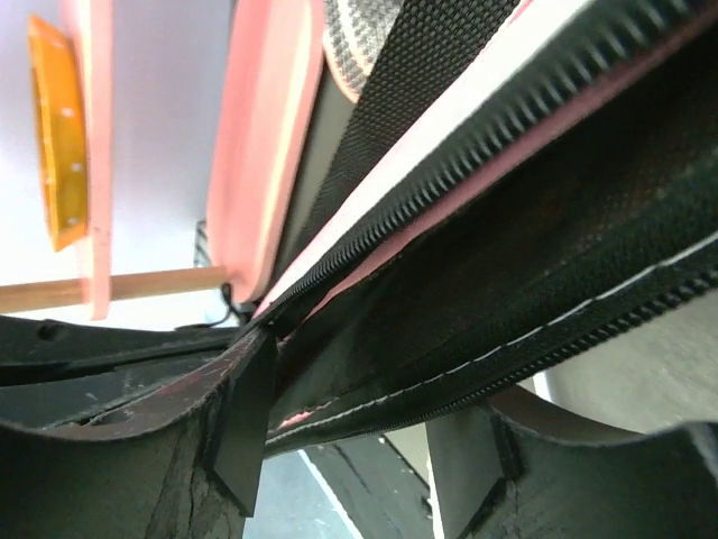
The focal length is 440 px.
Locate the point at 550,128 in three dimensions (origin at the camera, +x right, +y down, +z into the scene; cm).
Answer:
(2.8, -2.1, 6.3)

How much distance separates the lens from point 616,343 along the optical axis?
0.226m

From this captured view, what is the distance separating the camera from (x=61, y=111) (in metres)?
0.317

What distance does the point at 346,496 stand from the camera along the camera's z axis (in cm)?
44.1

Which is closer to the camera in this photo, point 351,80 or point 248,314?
point 351,80

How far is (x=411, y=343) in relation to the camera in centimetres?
9.6

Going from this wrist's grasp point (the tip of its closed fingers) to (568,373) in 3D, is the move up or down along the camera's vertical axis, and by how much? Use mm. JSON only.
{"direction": "down", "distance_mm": 37}

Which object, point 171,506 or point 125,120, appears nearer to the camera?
point 171,506

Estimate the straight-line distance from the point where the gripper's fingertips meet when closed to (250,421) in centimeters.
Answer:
4.9

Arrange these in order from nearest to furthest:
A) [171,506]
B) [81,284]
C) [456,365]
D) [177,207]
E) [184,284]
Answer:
[171,506]
[456,365]
[81,284]
[184,284]
[177,207]

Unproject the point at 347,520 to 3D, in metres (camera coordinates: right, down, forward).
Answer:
(-0.012, 0.252, 0.446)

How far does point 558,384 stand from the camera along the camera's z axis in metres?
0.253

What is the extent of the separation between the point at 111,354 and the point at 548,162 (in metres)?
0.167

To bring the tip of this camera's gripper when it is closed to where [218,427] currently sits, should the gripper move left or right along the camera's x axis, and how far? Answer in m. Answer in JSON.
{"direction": "left", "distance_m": 0.023}

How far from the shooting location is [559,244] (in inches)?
2.76

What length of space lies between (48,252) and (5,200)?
0.090 meters

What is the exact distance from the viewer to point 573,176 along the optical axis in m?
0.071

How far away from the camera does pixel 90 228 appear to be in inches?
14.66

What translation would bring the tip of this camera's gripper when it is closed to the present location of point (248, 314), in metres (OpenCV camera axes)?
(-0.143, 0.035, 0.437)

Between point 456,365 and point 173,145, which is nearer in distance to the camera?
point 456,365

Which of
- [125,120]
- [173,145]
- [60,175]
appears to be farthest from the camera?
[173,145]

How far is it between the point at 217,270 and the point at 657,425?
1.625 feet

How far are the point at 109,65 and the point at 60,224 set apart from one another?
13.0cm

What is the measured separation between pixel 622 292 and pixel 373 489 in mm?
397

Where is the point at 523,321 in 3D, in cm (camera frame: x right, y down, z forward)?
(2.8, 0.8, 7.4)

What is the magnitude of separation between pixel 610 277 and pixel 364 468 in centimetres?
39.6

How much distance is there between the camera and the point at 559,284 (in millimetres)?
69
